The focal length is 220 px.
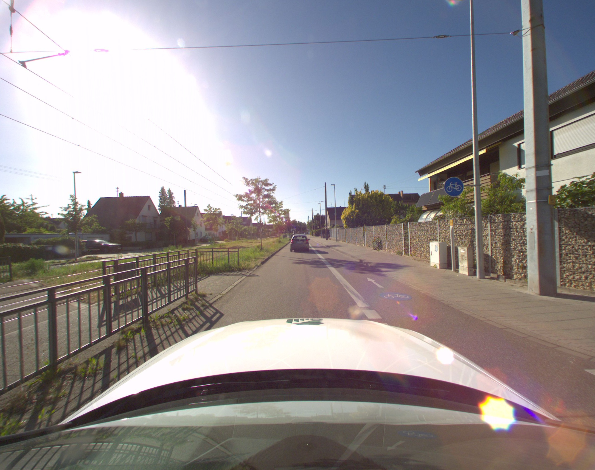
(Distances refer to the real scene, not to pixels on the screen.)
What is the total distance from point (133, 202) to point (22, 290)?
40262 mm

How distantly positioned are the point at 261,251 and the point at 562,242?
15.4 metres

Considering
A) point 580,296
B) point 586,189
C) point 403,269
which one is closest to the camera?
point 580,296

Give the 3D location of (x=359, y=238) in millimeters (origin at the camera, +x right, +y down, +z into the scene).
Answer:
(5774, 465, 22254)

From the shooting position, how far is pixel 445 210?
8.20 m

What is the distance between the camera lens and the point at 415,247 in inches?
451

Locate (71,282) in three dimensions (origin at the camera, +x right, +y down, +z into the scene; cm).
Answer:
(-810, 169, 783)

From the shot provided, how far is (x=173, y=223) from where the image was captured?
1351 inches

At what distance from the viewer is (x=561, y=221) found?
5.27 metres

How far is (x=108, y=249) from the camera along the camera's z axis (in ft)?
87.5

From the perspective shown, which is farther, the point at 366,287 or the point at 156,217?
the point at 156,217

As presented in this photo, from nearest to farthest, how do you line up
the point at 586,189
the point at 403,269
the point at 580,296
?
the point at 580,296 < the point at 586,189 < the point at 403,269

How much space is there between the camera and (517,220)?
603 cm

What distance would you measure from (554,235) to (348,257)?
9.90m

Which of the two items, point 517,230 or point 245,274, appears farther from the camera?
point 245,274

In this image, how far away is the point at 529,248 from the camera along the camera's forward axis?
5150mm

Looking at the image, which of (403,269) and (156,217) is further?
(156,217)

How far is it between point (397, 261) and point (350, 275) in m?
4.00

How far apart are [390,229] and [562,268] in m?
9.32

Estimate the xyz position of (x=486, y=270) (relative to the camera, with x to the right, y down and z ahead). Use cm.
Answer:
(592, 115, 712)

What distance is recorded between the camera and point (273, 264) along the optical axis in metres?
11.5

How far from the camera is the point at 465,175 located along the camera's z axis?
16.2 meters

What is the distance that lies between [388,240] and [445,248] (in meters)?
6.26
